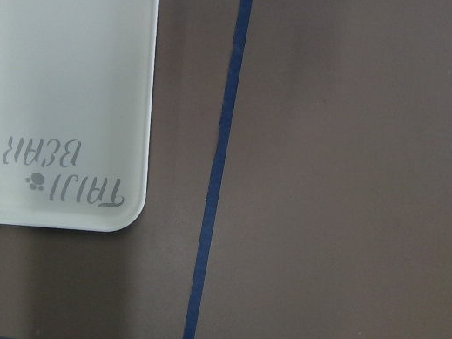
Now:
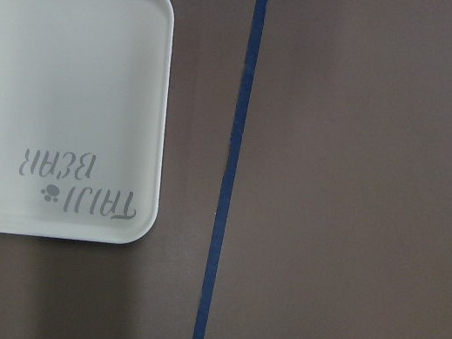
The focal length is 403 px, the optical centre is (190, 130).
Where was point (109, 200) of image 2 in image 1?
[96, 187]
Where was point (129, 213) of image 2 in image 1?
[116, 201]
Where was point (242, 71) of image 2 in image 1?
[230, 52]
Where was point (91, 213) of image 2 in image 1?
[78, 201]
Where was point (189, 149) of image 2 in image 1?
[177, 134]
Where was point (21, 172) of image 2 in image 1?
[4, 161]
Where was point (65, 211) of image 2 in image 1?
[51, 199]
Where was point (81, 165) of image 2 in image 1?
[66, 152]
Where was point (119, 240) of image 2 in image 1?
[106, 228]
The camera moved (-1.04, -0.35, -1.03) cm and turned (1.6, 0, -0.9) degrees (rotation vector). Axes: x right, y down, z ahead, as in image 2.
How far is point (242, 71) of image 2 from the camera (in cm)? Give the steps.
Same point in image 1: (230, 52)
Lens distortion: small
Without the rotation = (230, 52) rotated by (-1.6, 0, 0.9) degrees = (231, 64)
Disparity in x = 231 - 242 = -11 px
Pixels from centre = 231 - 190 = 41 px
Depth = (focal length * move right - pixels from centre * move ahead) / disparity = (403 * (-1.04) - 41 * (-1.03)) / (-11) = (-419.12 - (-42.23)) / (-11) = -376.89 / (-11) = 34.3 cm
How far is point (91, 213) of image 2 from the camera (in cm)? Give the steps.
Same point in image 1: (78, 201)
Lens distortion: small
Without the rotation = (78, 201) rotated by (-1.6, 0, 0.9) degrees = (76, 211)
Disparity in x = 76 - 91 = -15 px
Pixels from centre = 76 - 190 = -114 px
Depth = (focal length * move right - pixels from centre * move ahead) / disparity = (403 * (-1.04) - (-114) * (-1.03)) / (-15) = (-419.12 - 117.42) / (-15) = -536.54 / (-15) = 35.8 cm
